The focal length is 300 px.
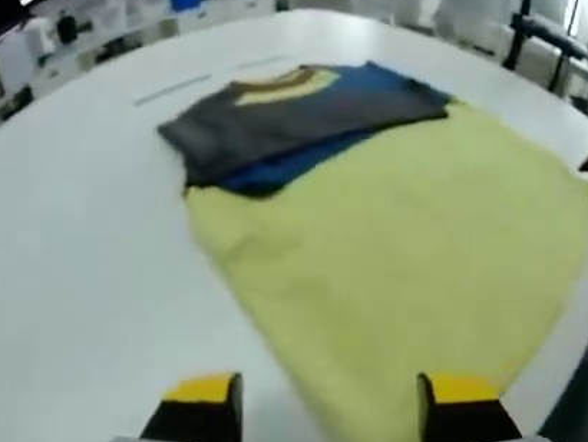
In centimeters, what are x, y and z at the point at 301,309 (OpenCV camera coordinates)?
(0.4, 4.8, 16.2)

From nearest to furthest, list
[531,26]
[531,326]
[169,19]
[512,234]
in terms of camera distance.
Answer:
1. [531,326]
2. [512,234]
3. [531,26]
4. [169,19]

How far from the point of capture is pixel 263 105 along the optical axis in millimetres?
333

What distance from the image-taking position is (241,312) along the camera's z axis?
0.16 metres

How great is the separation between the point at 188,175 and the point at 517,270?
261 mm

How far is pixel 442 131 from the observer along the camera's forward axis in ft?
0.95

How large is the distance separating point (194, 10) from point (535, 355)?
2495 mm

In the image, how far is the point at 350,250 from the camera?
0.614 feet

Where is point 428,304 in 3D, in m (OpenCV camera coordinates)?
(0.075, 0.047, 0.156)

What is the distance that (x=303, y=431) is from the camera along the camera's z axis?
116 millimetres

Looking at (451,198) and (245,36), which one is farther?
(245,36)

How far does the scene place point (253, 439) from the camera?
0.11 metres

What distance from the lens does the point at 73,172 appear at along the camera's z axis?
11.48 inches

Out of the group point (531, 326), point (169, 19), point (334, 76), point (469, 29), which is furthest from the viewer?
point (469, 29)

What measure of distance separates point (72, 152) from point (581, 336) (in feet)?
1.85

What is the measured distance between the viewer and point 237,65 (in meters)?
0.48

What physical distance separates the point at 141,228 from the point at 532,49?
213.1cm

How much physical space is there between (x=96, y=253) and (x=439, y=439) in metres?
0.24

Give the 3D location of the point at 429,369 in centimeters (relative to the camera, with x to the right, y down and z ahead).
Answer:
(6.8, 7.5, 13.0)

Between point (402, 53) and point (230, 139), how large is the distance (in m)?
0.44

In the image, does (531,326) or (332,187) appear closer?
(531,326)

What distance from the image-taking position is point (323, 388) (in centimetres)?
13.0

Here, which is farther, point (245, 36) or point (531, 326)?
point (245, 36)
